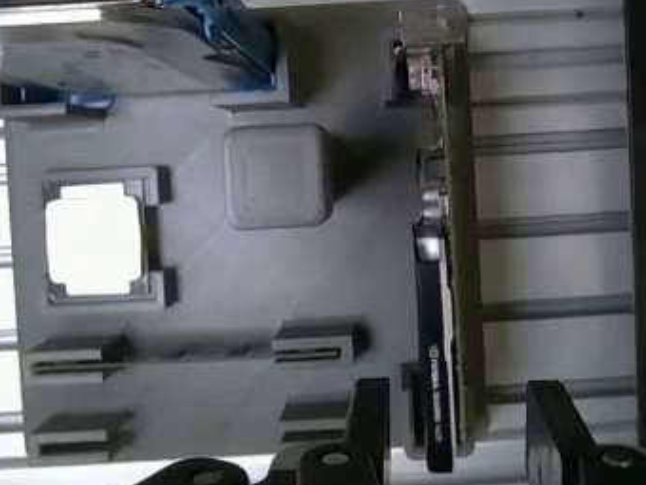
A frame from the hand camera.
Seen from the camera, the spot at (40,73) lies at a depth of 28 cm.
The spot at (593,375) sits 35 cm from the camera.
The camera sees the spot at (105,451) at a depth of 35 cm.
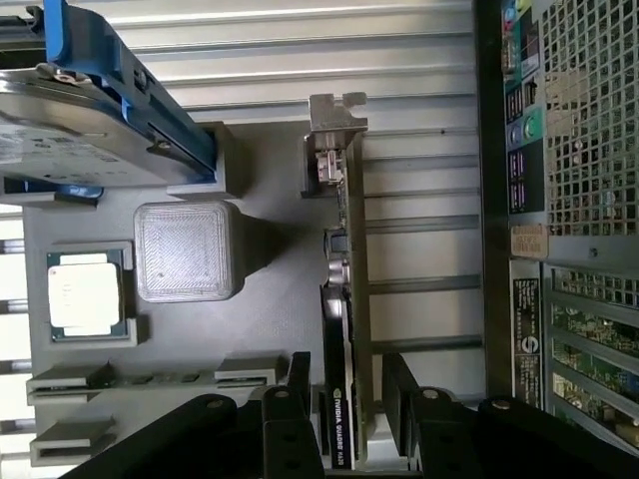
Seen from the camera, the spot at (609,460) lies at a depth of 8 cm.
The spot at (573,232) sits 18 cm from the camera.
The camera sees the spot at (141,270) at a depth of 11 cm.
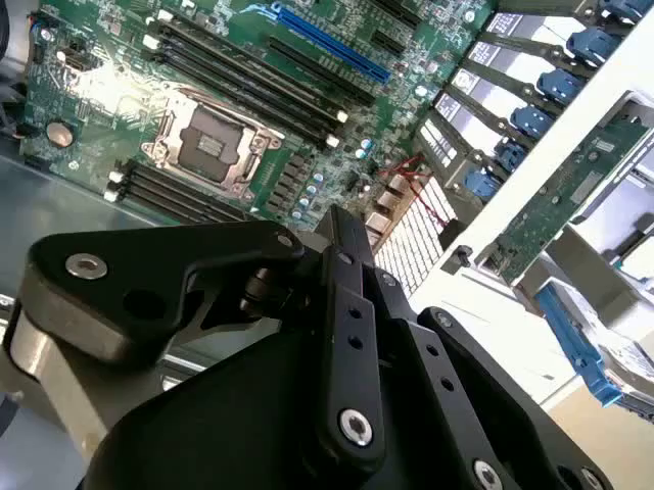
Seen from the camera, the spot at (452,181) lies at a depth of 24 cm.
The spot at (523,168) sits 19 cm from the camera.
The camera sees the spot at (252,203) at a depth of 36 cm.
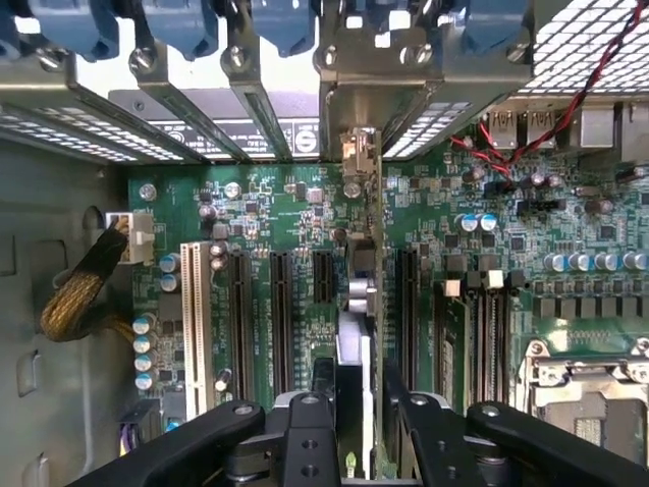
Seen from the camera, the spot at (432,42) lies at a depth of 9 cm.
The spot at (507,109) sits 18 cm from the camera.
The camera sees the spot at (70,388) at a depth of 16 cm.
